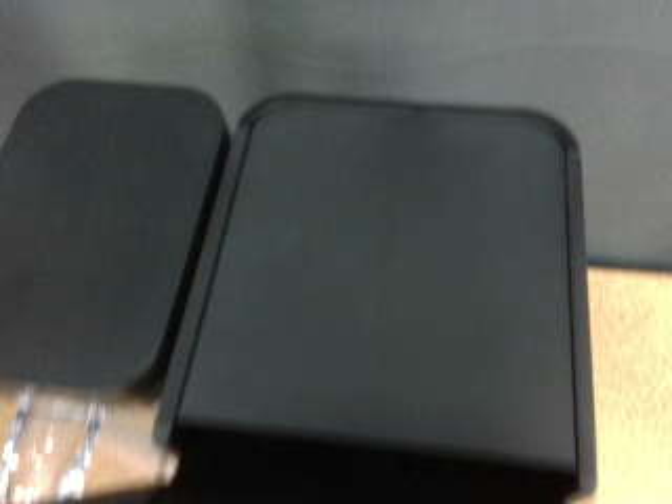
What is the depth value of point (x=484, y=408), in mm? A rough figure will do. Number only. 178
300 millimeters — is point (x=40, y=236) closer than that to the camera? Yes.
Who's farther from the camera here, point (x=332, y=162) or point (x=173, y=448)? point (x=332, y=162)
What is the distance between the camera and point (x=584, y=311), in mm? A rough figure will do. Number only. 191
How far off is point (x=492, y=395) from whoever took this picture, in mm? A rough figure will do. Number only. 179
Work out how far point (x=89, y=288) is from the camera's viewpoint. I need it in mm. A rough figure will do. Number only. 198
distance from point (x=492, y=395) to point (x=40, y=236), in mm? A rough figure will do. Number only. 148
